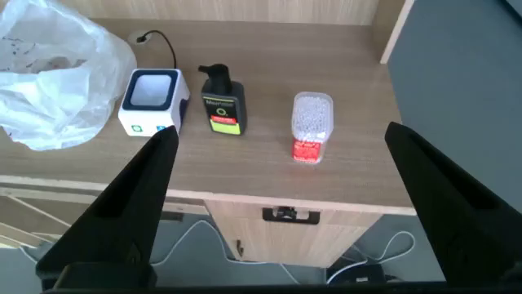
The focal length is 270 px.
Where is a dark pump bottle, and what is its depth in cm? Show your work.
Pixel: (220, 106)
Endpoints: (203, 103), (244, 96)
Size in the image = √((244 − 203)² + (103 − 96)²) = 42 px
Actual size ≈ 6.4 cm
Distance = focal length × actual size ÷ size in the image = 270 × 6.4 ÷ 42 = 41.1 cm
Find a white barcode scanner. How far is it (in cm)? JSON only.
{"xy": [151, 103], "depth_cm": 45.3}
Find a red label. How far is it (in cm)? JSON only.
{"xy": [307, 151], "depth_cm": 41.4}
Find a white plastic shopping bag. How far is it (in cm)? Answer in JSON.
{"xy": [53, 77], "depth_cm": 37.5}
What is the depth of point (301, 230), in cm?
59.7
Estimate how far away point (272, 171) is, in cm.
45.1
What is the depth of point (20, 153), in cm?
49.4
